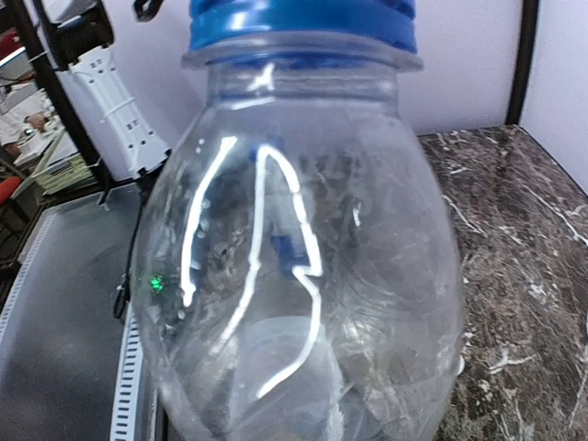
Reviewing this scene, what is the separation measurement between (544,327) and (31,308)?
2.771 ft

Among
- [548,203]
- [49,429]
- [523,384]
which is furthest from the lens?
[548,203]

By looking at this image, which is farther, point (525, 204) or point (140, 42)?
point (140, 42)

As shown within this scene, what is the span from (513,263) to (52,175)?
1.028 metres

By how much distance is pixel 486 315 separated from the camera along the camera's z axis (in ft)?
1.080

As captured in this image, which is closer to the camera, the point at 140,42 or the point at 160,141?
the point at 160,141

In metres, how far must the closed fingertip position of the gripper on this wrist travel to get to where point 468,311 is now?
0.342

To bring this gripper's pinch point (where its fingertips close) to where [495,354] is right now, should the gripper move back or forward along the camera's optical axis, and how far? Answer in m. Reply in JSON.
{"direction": "forward", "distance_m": 0.200}

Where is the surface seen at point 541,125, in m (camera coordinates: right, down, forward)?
(0.587, -0.220, 0.534)

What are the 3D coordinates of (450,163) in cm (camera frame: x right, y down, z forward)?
(31.0, -10.8, 53.1)

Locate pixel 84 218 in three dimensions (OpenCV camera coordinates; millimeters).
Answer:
(-455, -7, 618)

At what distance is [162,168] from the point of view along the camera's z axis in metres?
0.425

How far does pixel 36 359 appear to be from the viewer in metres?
0.381

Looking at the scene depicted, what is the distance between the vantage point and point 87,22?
0.305 m

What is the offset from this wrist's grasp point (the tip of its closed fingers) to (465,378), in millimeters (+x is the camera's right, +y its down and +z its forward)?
(202, 125, 191)

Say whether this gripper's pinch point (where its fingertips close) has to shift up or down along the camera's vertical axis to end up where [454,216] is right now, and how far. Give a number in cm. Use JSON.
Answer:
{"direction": "up", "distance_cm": 6.0}

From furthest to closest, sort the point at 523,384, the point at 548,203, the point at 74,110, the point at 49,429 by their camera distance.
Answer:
the point at 74,110, the point at 548,203, the point at 49,429, the point at 523,384

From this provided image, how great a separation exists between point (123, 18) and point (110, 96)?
21.8 cm

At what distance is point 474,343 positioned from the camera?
31.1 centimetres

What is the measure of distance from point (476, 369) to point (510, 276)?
0.149m

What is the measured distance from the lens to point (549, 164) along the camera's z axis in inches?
18.91

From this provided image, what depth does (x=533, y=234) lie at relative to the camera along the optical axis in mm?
389

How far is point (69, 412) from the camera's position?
0.317m

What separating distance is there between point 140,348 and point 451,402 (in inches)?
16.27

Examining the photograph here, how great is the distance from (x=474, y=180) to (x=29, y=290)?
2.931 feet

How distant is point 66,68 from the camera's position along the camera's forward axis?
0.320 m

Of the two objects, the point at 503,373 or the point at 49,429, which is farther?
the point at 49,429
